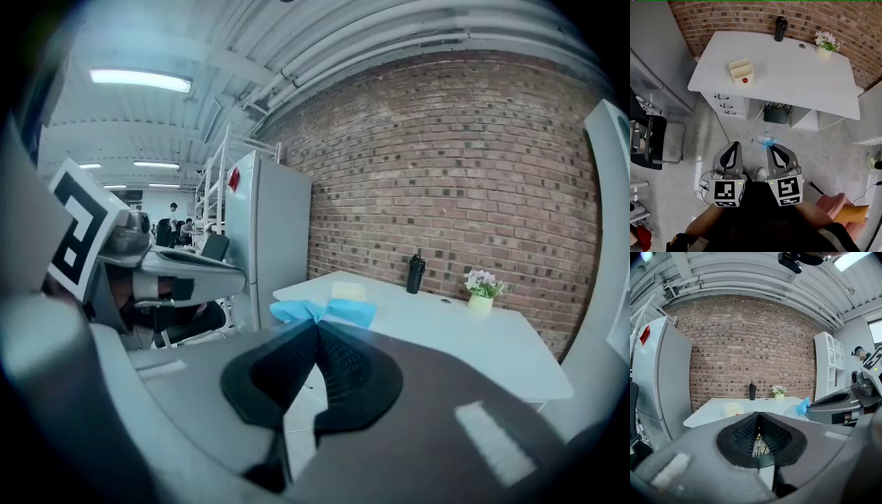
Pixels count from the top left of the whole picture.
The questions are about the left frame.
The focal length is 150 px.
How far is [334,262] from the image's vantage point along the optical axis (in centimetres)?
116.7

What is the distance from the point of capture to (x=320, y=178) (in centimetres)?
119.3

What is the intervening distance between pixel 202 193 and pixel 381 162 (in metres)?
3.717

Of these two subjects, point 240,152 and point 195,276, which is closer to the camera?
point 195,276

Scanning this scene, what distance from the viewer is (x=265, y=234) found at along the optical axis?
3.013 ft

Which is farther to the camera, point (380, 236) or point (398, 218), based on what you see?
point (380, 236)

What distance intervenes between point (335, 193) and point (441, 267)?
0.873 m

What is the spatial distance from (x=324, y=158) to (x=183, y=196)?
5815 millimetres

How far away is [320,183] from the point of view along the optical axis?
1.197 metres

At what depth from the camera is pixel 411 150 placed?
28.28 inches

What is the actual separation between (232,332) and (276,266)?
0.905 meters

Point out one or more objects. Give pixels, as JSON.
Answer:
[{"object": "crumpled blue scrap", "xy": [324, 311]}]

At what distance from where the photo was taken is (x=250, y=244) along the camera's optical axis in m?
0.849

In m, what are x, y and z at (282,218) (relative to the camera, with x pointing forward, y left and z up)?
(1.001, 0.248, 0.212)

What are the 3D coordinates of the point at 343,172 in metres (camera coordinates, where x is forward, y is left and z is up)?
(1.049, -0.191, 0.576)

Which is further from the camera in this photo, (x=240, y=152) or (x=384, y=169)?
(x=240, y=152)

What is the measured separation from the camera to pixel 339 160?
106.0cm

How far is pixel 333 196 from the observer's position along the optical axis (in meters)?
1.125
